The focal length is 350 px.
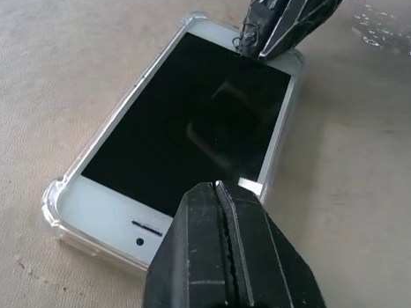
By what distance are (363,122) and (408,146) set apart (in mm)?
22

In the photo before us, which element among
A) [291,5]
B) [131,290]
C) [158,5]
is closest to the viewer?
[131,290]

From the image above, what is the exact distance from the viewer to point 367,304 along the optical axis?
10.6 cm

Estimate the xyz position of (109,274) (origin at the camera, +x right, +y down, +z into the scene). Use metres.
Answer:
(-0.028, 0.035, 0.097)

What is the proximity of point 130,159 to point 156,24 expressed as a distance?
3.40 inches

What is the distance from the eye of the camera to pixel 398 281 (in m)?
0.114

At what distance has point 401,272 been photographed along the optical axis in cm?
11.6

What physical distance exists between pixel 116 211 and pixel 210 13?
0.417 feet

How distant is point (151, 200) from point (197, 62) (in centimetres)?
6.9

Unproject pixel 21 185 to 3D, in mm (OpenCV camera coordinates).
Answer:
(-59, 10, 108)

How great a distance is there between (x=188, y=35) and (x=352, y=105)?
3.21 inches

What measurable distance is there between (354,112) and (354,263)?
76mm

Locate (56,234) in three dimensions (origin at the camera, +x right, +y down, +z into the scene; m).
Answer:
(-0.044, 0.024, 0.099)

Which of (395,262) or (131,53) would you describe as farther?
(131,53)

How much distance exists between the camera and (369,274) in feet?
0.371

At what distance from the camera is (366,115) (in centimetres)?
16.4

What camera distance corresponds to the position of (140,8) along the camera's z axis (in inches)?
7.07

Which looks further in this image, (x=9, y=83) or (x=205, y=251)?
(x=9, y=83)

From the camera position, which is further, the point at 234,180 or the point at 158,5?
the point at 158,5

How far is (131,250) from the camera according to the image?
9.3cm

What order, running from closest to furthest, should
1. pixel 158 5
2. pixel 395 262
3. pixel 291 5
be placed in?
1. pixel 395 262
2. pixel 291 5
3. pixel 158 5

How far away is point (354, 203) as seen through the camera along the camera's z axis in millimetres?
130

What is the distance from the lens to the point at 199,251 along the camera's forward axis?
0.062 metres
